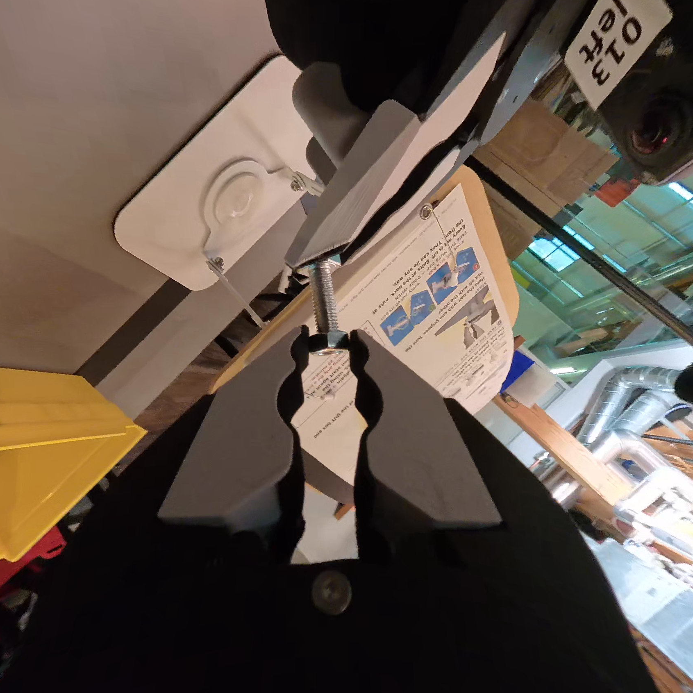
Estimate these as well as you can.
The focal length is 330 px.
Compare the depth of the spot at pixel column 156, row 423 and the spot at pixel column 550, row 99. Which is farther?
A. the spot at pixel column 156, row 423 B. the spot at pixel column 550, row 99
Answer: B
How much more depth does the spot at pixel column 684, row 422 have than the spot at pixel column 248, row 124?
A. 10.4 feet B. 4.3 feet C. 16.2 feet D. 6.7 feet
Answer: A
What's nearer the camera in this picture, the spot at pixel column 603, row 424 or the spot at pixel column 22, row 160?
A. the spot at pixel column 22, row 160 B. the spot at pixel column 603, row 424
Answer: A
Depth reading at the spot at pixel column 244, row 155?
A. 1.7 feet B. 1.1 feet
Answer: B
